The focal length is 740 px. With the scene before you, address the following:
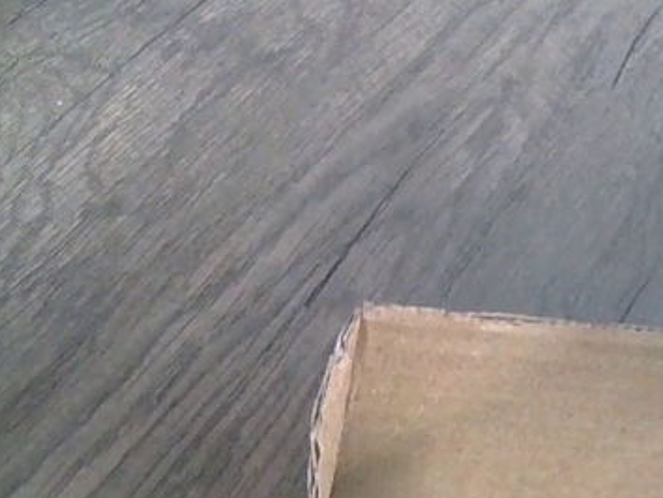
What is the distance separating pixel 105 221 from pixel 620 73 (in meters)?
0.247

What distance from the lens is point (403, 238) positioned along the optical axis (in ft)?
0.928

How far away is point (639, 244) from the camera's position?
307mm

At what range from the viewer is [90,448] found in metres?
0.225

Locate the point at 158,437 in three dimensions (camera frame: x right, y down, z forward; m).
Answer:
(-0.055, 0.059, 0.231)

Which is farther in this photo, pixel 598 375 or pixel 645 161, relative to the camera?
pixel 645 161

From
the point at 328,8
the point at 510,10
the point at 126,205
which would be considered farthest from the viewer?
the point at 510,10

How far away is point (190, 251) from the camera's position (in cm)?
26.2

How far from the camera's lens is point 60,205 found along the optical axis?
10.22 inches

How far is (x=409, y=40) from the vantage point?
1.083ft

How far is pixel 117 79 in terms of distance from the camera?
288 mm

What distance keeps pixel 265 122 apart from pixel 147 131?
4.5cm

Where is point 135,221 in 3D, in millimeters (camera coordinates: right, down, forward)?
(-68, -9, 263)

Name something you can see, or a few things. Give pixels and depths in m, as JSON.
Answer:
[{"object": "paper box", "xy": [609, 431], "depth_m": 0.109}]

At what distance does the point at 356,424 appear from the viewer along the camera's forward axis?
0.102 m

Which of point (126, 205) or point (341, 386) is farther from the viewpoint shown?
point (126, 205)

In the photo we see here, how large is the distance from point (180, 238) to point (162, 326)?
0.034 meters

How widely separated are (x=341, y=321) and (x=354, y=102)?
0.098 m
